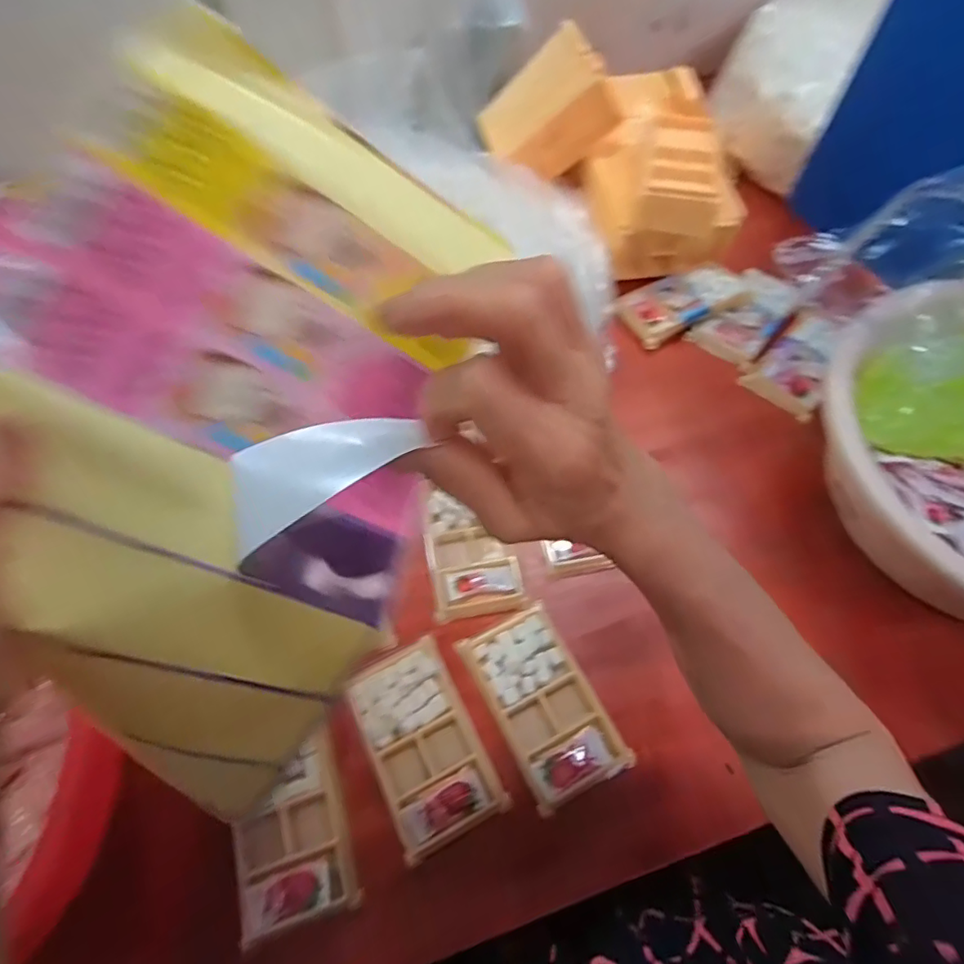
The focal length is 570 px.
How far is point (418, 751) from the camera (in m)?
0.420
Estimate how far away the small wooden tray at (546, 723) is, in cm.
44.3
